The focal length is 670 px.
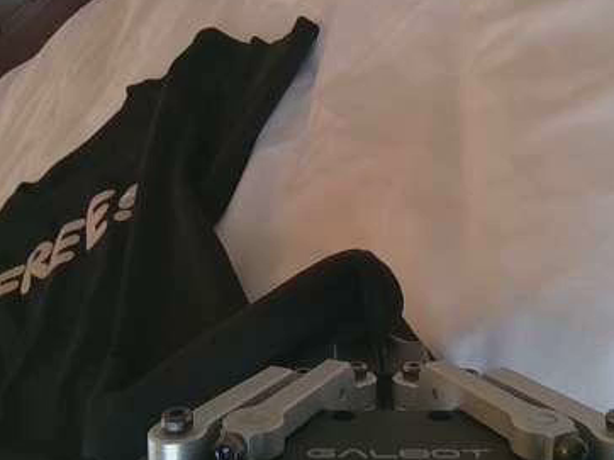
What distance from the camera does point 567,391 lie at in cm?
21.9

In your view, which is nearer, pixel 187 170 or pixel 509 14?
pixel 509 14

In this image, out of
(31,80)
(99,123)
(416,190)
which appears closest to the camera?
(416,190)

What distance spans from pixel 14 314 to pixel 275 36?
32.6 cm

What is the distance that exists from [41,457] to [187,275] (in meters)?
0.116

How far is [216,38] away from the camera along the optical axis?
0.638 m

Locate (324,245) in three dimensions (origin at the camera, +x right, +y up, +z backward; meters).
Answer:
(0.010, -0.008, -0.358)

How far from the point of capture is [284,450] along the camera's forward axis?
0.128 m

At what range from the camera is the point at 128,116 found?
698 millimetres

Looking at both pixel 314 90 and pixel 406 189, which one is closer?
pixel 406 189

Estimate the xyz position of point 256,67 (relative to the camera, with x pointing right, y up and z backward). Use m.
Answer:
(-0.043, 0.139, -0.564)

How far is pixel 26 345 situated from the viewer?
48.0 centimetres

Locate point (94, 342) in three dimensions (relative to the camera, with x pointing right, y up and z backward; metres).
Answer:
(-0.131, -0.069, -0.421)

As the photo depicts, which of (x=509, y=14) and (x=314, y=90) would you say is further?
(x=314, y=90)

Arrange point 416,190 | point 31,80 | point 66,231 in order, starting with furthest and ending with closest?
point 31,80, point 66,231, point 416,190

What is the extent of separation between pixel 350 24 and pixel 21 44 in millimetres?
3029

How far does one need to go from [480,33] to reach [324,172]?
0.121m

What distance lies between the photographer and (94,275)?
485mm

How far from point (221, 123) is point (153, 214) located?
0.129 metres

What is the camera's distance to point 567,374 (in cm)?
22.1

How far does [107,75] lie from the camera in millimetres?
936

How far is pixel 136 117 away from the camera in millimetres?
678
